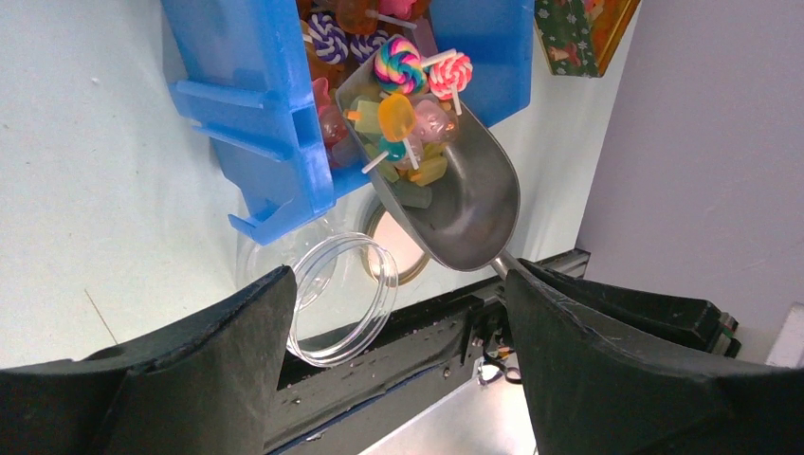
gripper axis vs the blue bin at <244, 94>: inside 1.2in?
No
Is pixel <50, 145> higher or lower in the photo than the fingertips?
Higher
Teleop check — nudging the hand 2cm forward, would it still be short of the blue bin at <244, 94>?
Yes
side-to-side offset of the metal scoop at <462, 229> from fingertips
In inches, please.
Right by 1.5in
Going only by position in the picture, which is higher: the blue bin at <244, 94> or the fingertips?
The blue bin at <244, 94>
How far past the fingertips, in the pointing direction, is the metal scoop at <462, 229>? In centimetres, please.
8.2cm
